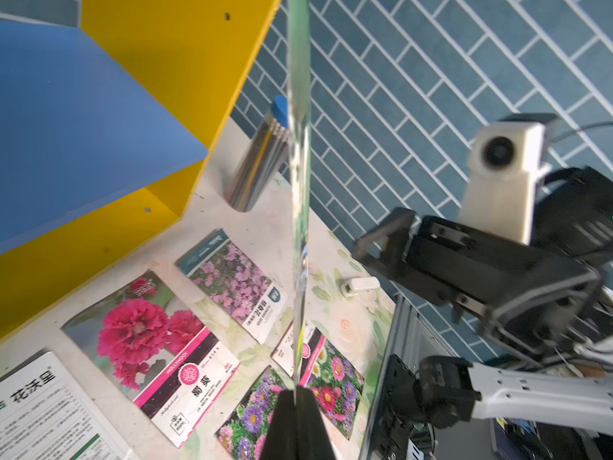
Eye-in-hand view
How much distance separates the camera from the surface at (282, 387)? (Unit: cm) around 36.4 cm
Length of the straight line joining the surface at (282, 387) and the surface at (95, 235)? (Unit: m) around 0.316 m
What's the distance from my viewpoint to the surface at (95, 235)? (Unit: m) around 0.314 m
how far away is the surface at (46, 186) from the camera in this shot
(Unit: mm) around 187 mm
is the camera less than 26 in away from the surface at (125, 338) yes
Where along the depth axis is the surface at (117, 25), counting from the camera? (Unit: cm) around 29.9 cm
